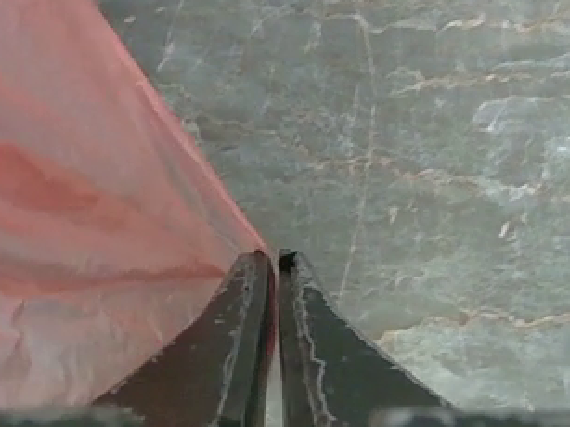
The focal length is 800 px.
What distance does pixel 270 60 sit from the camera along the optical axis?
0.294m

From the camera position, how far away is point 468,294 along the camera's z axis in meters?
0.282

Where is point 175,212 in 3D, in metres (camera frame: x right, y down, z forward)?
(-0.038, -0.001, 0.282)

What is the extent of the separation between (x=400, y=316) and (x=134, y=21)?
0.145 metres

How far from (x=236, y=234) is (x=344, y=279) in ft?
0.134

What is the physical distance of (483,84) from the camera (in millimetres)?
291

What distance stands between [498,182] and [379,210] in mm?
44

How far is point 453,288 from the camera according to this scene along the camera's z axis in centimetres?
28.2

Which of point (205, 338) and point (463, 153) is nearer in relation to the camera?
point (205, 338)

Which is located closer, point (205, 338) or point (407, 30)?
point (205, 338)

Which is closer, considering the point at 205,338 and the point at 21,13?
the point at 205,338

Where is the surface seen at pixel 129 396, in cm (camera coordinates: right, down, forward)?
(-1.6, 1.9, 8.3)

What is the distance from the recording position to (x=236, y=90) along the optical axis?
29.3cm

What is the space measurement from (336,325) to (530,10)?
0.225 m

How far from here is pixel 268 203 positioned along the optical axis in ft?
0.941

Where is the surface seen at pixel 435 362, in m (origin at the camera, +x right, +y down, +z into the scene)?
(0.052, 0.051, 0.279)

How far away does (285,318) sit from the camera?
0.113m

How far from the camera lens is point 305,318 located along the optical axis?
10.8 cm

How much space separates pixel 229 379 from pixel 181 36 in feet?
0.742

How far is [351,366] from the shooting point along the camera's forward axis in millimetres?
91
